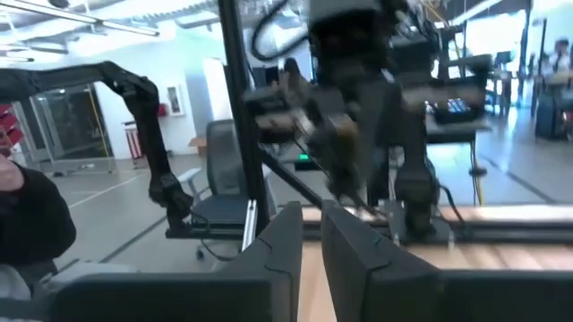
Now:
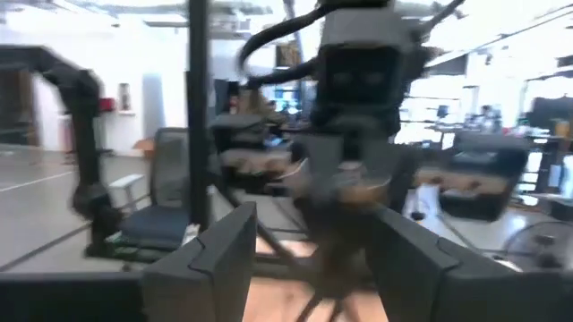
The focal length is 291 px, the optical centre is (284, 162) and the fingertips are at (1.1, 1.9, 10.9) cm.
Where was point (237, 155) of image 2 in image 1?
[267, 119]
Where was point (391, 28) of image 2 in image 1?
out of view
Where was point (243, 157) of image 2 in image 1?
[272, 120]
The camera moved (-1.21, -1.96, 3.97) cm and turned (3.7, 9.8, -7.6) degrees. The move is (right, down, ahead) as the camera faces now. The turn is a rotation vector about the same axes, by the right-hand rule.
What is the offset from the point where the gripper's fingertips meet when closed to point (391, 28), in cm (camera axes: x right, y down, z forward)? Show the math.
In image 1: out of view, so can't triangulate
Depth by eye ~ 15.6 cm
Right of the camera = (x - centre x) * depth / focal length = (391 - 284) * 15.6 / 291 = 5.7 cm
Down from the camera = (y - centre y) * depth / focal length = (28 - 162) * 15.6 / 291 = -7.2 cm
From the fingertips = (right, down, depth) - fingertips = (5.7, -7.2, 15.6) - (1.1, 1.9, 10.9) = (4.6, -9.1, 4.7) cm
Would the fingertips close on that exact spot? no
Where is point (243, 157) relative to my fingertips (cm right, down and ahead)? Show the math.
In image 1: (272, 120)
Lens distortion: small
With the camera's turn undone = (272, 120) rotated by (-3.7, -9.8, 7.6) degrees = (226, 134)
Parallax in y = 134 - 157 = -23 px
Pixels from centre = 134 - 162 = -28 px
Depth = (focal length * move down - pixels from centre * move ahead) / parallax = (291 * (-1.96) - (-28) * 3.97) / (-23) = (-570.36 - (-111.16)) / (-23) = -459.2 / (-23) = 20.0 cm
Right of the camera = (x - centre x) * depth / focal length = (243 - 284) * 20.0 / 291 = -2.8 cm
Down from the camera = (y - centre y) * depth / focal length = (157 - 162) * 20.0 / 291 = -0.3 cm
From the fingertips = (right, down, depth) - fingertips = (-2.8, -0.3, 20.0) - (1.1, 1.9, 10.9) = (-3.9, -2.2, 9.1) cm
Would the fingertips close on that exact spot? no
